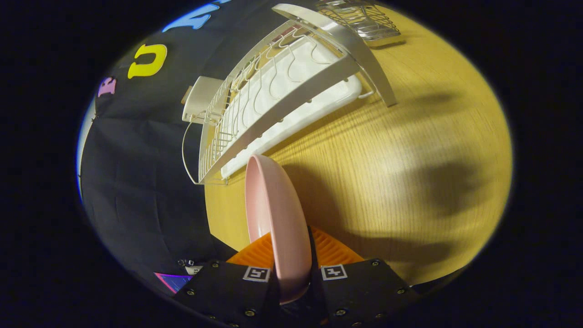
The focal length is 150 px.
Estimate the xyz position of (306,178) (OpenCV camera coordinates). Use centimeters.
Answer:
(1.2, 1.2, 17.0)

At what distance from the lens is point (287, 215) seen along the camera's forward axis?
0.284 feet

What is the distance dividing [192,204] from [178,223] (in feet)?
0.630

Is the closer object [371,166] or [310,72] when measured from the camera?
[371,166]

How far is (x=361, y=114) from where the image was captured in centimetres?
12.8

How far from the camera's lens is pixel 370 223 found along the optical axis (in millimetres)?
109

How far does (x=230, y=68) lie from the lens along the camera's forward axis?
19.50 inches

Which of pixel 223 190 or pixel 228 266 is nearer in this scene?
pixel 228 266

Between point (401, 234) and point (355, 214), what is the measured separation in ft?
0.159

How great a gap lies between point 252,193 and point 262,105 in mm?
201

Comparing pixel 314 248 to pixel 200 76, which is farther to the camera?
pixel 200 76

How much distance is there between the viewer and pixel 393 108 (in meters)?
0.103

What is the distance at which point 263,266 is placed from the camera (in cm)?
7.2

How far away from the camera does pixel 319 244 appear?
0.097m

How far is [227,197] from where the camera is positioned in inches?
14.13

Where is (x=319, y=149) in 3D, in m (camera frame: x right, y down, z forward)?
(0.026, -0.026, 0.162)

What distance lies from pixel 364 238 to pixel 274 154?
6.90 inches
